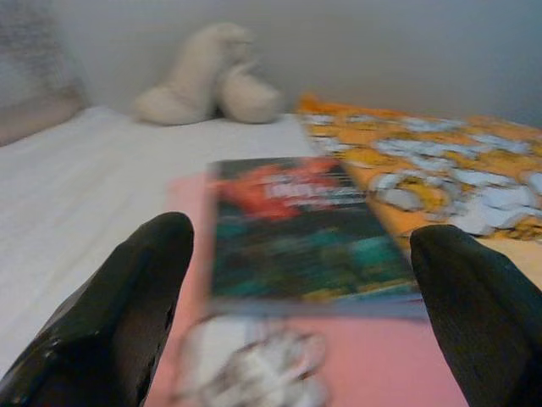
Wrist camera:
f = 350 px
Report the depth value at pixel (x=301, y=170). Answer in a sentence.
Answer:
I'd estimate 14.7 inches.
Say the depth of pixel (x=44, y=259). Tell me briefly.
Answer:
About 17.5 inches.
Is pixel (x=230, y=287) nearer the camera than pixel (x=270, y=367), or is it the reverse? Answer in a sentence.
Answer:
Pixel (x=270, y=367) is nearer the lens.
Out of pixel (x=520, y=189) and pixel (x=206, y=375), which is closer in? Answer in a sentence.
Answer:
That's pixel (x=206, y=375).
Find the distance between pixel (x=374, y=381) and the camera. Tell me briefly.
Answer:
7.2 inches, roughly.
